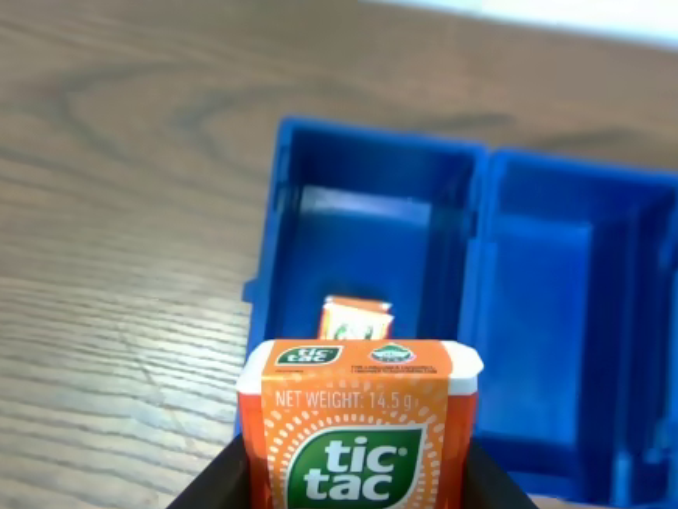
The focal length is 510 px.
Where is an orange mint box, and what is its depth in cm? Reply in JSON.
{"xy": [355, 405], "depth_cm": 7.4}
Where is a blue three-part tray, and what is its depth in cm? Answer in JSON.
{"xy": [643, 288], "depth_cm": 25.5}
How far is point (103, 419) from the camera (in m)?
0.288
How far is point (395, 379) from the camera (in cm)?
7.3
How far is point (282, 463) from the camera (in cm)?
7.6
